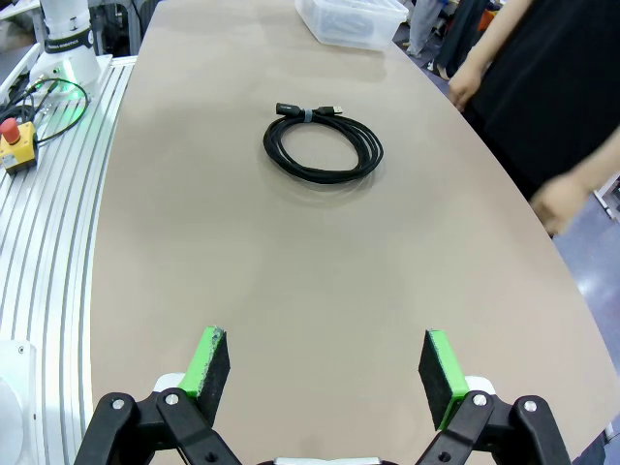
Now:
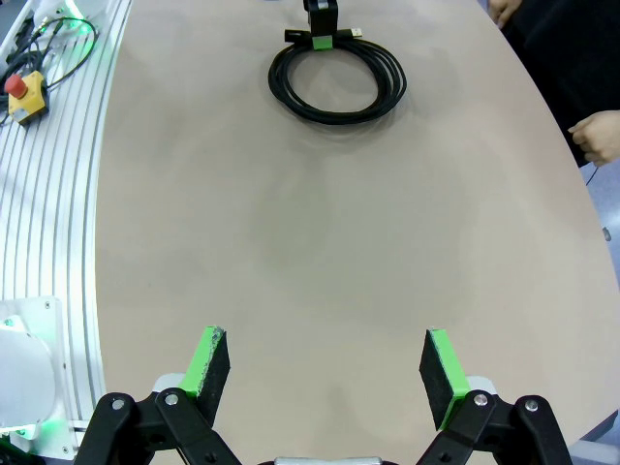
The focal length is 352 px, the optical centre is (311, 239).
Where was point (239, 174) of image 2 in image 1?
[239, 222]
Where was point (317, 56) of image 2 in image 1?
[304, 129]
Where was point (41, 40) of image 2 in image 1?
[35, 96]
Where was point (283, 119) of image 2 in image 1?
[277, 178]
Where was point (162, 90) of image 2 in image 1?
[163, 146]
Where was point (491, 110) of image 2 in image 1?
[456, 174]
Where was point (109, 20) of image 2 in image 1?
[100, 90]
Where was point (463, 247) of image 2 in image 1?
[446, 285]
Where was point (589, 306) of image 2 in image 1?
[566, 330]
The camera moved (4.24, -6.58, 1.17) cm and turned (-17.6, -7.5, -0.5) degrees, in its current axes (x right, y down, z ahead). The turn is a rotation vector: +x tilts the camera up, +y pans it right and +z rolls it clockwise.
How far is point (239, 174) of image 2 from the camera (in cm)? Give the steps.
Same point in image 1: (239, 222)
Lens distortion: small
Corrected for the turn = (239, 222) rotated by (17.6, 7.5, 0.5) degrees = (284, 109)
Shift in y = 109 − 174 = -65 px
Pixels from centre = 109 − 239 = -130 px
Depth = (focal length × move down − pixels from centre × move ahead) / shift = (352 × (-6.58) − (-130) × 1.17) / (-65) = (-2316.16 − (-152.1)) / (-65) = -2164.06 / (-65) = 33.3 cm
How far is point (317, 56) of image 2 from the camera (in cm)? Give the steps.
Same point in image 1: (304, 129)
Lens distortion: too large to triangulate
Depth by eye ≈ 39.7 cm
